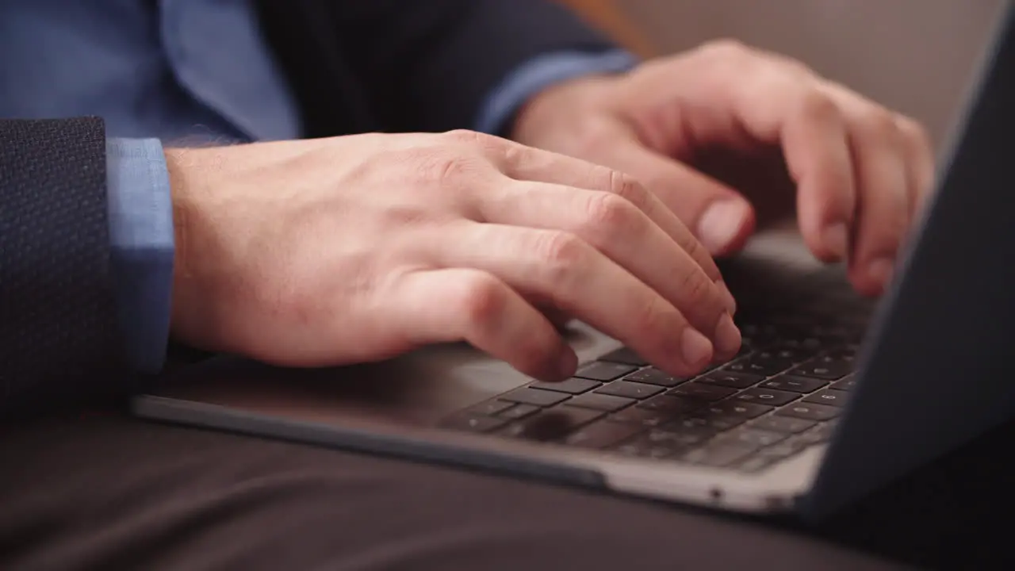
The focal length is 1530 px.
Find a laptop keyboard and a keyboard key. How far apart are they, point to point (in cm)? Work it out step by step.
Laptop keyboard: pixel (702, 404), depth ≈ 44.8 cm
Keyboard key: pixel (551, 423), depth ≈ 43.0 cm
Offset in the image plane ≈ 4.5 cm
Depth offset = 44.8 - 43.0 = 1.8 cm
Total distance = √(offset in the image plane² + depth offset²) = √(4.5² + 1.8²) = 4.8 cm
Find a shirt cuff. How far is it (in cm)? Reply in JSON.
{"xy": [140, 248], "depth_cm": 45.5}
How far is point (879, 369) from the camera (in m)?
0.360
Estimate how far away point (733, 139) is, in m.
0.660
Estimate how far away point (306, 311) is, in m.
0.461
